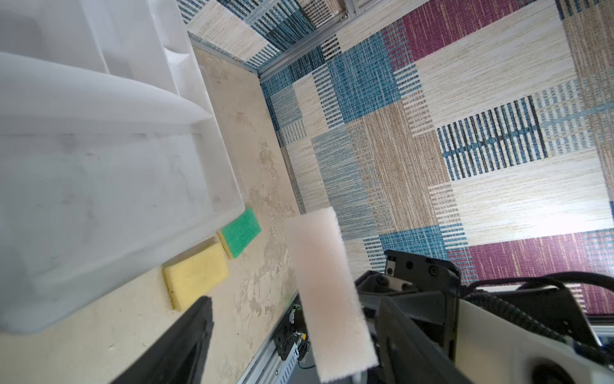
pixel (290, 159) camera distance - 89.3 centimetres
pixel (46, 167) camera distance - 12.0 centimetres
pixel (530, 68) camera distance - 55.0 centimetres
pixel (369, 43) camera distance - 69.2 centimetres
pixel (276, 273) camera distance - 59.8 centimetres
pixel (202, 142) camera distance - 22.1 centimetres
